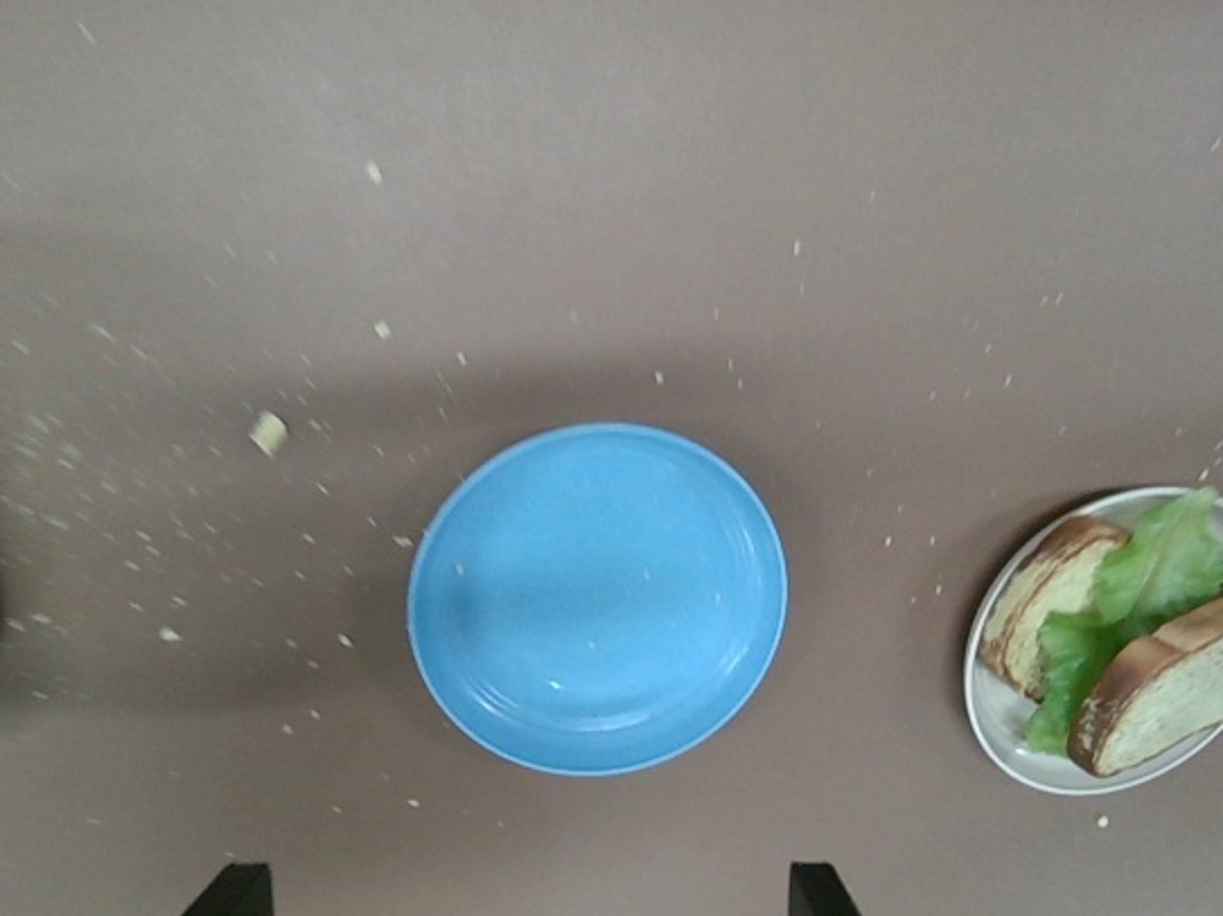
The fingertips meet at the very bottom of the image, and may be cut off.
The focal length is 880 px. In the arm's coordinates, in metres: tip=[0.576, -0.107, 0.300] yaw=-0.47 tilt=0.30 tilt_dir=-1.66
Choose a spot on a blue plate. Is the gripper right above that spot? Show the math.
Blue plate: at (599, 596)
Spot straight below the gripper: (500, 470)
Error right in the picture ~ 0.049 m
Error up in the picture ~ -0.075 m
Picture right, in the arm's axes = (cos(yaw), sin(yaw)) = (cos(-0.47), sin(-0.47)) = (0.892, -0.453)
Picture up, in the arm's axes = (-sin(yaw), cos(yaw)) = (0.453, 0.892)
Move = error right * picture right + error up * picture up = 0.049 * (0.892, -0.453) + (-0.075) * (0.453, 0.892) = (0.010, -0.089) m
New position = tip + move = (0.576, -0.107) + (0.010, -0.089) = (0.586, -0.196) m
Length of the move = sqrt(0.010**2 + (-0.089)**2) = 0.090 m
Lined up (within 0.02 m)? 0.090 >= 0.02, so no
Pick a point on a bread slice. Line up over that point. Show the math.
Bread slice: at (1050, 580)
Spot straight below the gripper: (500, 470)
Error right in the picture ~ 0.285 m
Error up in the picture ~ -0.067 m
Picture right, in the arm's axes = (cos(yaw), sin(yaw)) = (cos(-0.47), sin(-0.47)) = (0.892, -0.453)
Picture up, in the arm's axes = (-sin(yaw), cos(yaw)) = (0.453, 0.892)
Move = error right * picture right + error up * picture up = 0.285 * (0.892, -0.453) + (-0.067) * (0.453, 0.892) = (0.224, -0.189) m
New position = tip + move = (0.576, -0.107) + (0.224, -0.189) = (0.800, -0.296) m
Length of the move = sqrt(0.224**2 + (-0.189)**2) = 0.293 m
Lined up before moving (within 0.02 m)? 0.293 >= 0.02, so no
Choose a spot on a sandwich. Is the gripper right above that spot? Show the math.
Sandwich: at (1115, 626)
Spot straight below the gripper: (500, 470)
Error right in the picture ~ 0.326 m
Error up in the picture ~ -0.095 m
Picture right, in the arm's axes = (cos(yaw), sin(yaw)) = (cos(-0.47), sin(-0.47)) = (0.892, -0.453)
Picture up, in the arm's axes = (-sin(yaw), cos(yaw)) = (0.453, 0.892)
Move = error right * picture right + error up * picture up = 0.326 * (0.892, -0.453) + (-0.095) * (0.453, 0.892) = (0.248, -0.232) m
New position = tip + move = (0.576, -0.107) + (0.248, -0.232) = (0.824, -0.339) m
Length of the move = sqrt(0.248**2 + (-0.232)**2) = 0.340 m
Lined up (within 0.02 m)? 0.340 >= 0.02, so no
